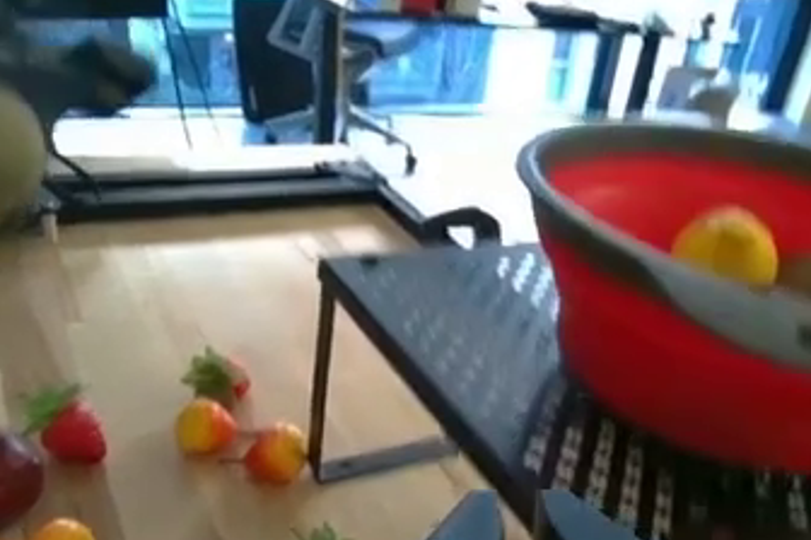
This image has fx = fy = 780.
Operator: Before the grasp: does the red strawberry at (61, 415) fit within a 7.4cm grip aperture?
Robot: yes
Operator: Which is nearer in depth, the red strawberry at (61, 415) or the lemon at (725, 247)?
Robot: the lemon
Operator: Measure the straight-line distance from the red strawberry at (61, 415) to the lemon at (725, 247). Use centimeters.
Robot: 34.8cm
